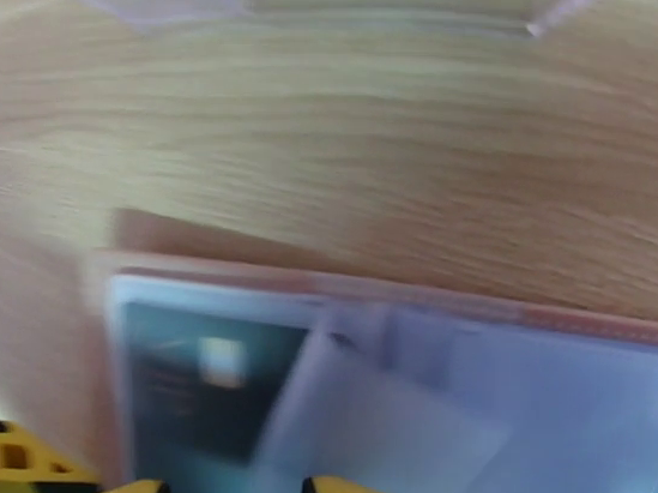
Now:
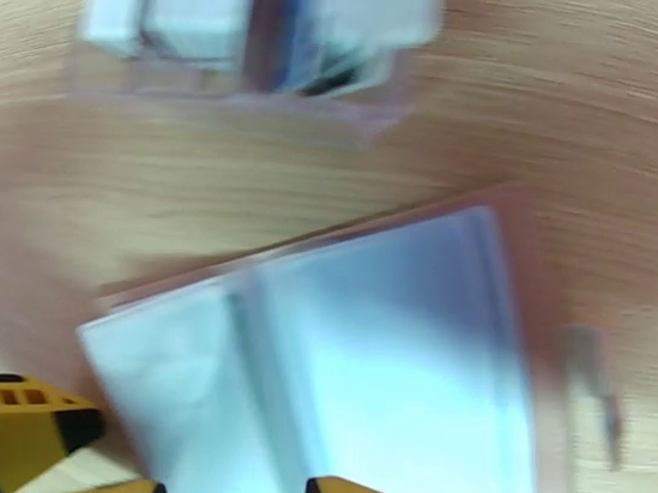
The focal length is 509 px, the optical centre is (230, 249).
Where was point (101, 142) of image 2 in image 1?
[93, 51]
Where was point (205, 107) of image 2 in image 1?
out of view
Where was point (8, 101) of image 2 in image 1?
out of view
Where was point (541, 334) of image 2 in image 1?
out of view
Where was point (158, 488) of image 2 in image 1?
on the gripper
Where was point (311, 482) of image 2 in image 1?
on the gripper
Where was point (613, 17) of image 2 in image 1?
out of view
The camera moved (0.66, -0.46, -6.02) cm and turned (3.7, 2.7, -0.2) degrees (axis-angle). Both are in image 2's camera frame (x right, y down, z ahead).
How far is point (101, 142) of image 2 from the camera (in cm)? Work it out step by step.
In image 1: (93, 51)
Lens distortion: too large to triangulate
Depth ≈ 19.0 cm
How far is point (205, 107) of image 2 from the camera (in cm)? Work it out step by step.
In image 1: out of view, so can't triangulate
Depth ≈ 16.4 cm
